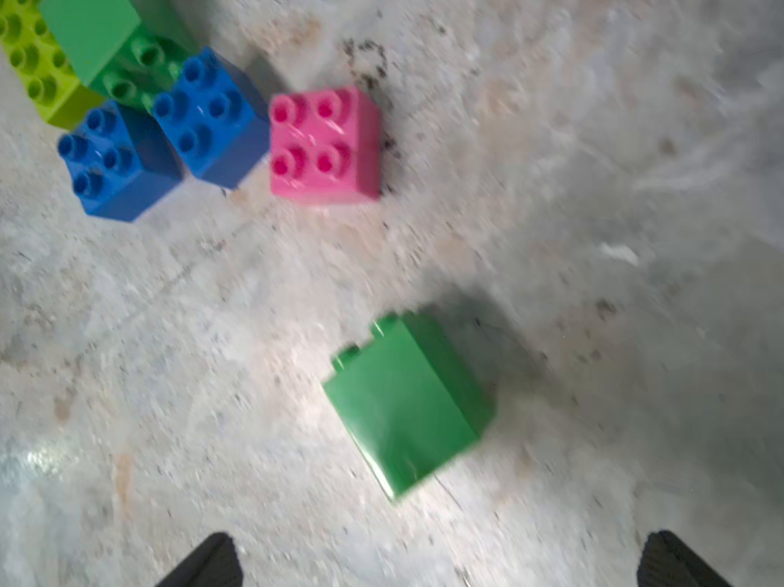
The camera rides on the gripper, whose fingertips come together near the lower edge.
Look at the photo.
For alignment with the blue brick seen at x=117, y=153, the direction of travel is left.
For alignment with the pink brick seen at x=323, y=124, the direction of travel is left.
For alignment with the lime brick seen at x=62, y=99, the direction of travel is left.
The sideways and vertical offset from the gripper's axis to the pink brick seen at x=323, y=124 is 1 inch left and 3 inches up.
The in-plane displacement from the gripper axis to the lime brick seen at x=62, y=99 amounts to 6 inches left and 3 inches up.
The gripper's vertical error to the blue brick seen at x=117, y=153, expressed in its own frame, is 2 inches up.
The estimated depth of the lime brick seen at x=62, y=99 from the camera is 7 inches.
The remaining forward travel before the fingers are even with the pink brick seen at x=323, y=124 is 4 inches.
